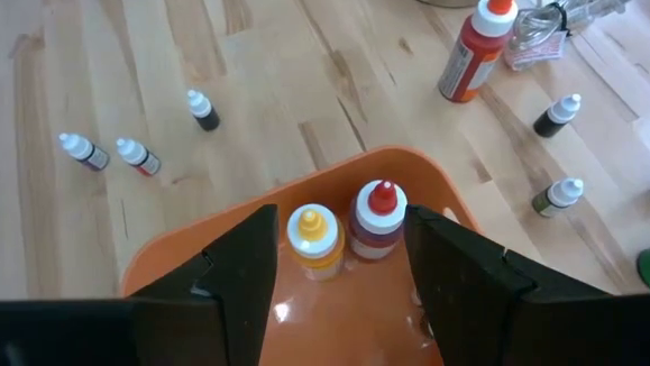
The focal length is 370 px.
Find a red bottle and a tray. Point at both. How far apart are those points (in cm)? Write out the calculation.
Red bottle: pixel (485, 35), depth: about 25.6 cm
Tray: pixel (345, 320), depth: about 26.2 cm
Offset across the image: about 22.6 cm
Depth offset = 26.2 - 25.6 = 0.6 cm
Distance = sqrt(offset across the image^2 + depth offset^2) = sqrt(22.6^2 + 0.6^2) = 22.6 cm
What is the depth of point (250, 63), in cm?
36.3
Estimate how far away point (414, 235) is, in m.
0.106
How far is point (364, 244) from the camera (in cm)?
22.2
